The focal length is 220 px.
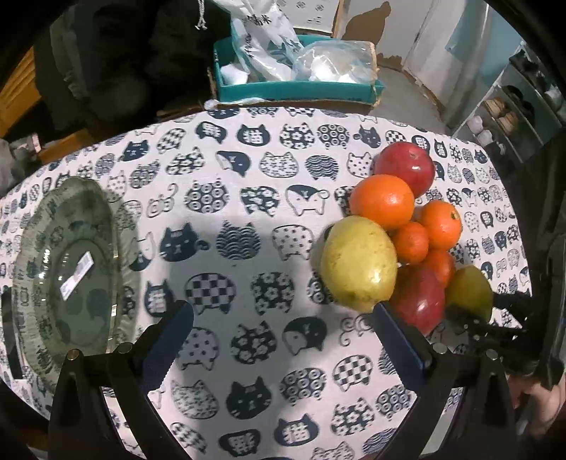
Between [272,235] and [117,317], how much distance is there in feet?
0.495

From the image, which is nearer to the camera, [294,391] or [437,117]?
[294,391]

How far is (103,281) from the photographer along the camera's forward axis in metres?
0.172

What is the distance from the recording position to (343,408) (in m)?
0.146

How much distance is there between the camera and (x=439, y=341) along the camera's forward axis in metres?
0.179

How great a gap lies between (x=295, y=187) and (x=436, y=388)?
206 millimetres

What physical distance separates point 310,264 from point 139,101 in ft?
1.901

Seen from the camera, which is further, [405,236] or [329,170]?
[329,170]

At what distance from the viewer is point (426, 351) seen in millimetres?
62

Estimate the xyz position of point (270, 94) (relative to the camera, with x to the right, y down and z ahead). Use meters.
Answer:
(-0.020, -0.261, 0.330)

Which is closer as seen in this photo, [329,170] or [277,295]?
[277,295]

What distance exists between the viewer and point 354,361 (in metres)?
0.171

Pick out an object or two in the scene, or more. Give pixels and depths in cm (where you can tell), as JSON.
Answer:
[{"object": "clear glass plate", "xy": [71, 262]}, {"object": "yellow mango", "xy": [357, 262], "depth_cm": 14.2}, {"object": "teal box", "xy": [297, 88], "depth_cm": 33.0}]

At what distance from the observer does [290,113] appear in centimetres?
23.9

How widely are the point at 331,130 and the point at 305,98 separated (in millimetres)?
177

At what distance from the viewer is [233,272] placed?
0.576ft

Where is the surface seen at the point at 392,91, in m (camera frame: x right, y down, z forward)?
(0.688, -0.914, 0.992)

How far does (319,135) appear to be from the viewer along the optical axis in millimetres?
239
